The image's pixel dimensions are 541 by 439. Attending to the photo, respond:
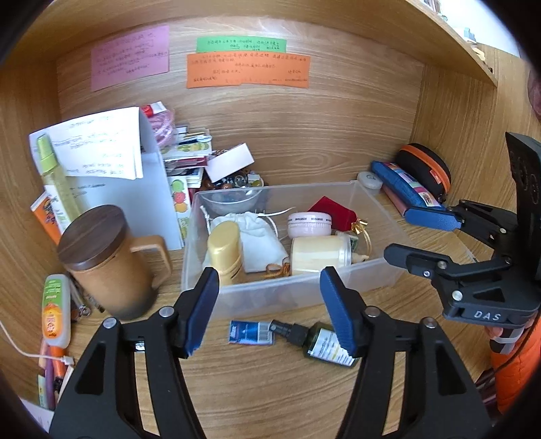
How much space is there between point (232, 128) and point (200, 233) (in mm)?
198

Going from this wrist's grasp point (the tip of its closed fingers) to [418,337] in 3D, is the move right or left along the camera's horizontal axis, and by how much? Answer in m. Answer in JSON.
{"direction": "right", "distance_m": 0.058}

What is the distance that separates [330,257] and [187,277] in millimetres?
147

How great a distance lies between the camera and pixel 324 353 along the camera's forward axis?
6.19 inches

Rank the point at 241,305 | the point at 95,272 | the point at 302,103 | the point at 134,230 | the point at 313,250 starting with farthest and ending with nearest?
1. the point at 302,103
2. the point at 134,230
3. the point at 313,250
4. the point at 241,305
5. the point at 95,272

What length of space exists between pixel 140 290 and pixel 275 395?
179 millimetres

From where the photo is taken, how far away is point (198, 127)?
31.7 centimetres

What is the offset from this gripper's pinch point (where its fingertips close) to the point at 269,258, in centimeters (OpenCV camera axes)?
(-0.1, 1.4, 12.3)

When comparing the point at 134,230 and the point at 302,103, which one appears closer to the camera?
the point at 134,230

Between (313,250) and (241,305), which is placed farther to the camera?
(313,250)

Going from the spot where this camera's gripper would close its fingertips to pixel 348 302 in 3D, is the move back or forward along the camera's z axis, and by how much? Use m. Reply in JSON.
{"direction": "back", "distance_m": 0.049}

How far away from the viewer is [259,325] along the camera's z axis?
0.673 ft

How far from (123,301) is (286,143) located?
368 mm

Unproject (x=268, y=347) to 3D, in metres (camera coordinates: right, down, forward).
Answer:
(-0.001, 0.138, 0.191)

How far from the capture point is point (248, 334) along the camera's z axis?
0.195 meters

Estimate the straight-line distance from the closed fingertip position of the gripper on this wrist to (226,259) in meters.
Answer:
0.052

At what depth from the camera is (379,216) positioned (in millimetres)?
270

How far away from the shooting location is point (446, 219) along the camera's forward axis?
139 mm

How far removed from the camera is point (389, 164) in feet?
1.383

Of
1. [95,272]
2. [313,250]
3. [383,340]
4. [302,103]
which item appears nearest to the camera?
[383,340]

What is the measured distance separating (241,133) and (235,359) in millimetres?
344

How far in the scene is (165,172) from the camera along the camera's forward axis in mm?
222

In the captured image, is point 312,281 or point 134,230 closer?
point 312,281

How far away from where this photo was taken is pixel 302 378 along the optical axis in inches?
6.41

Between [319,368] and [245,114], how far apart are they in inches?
15.12

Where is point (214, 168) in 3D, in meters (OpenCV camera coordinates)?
(-0.084, -0.076, 0.299)

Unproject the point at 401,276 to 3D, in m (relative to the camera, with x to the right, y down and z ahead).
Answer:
(0.203, 0.089, 0.265)
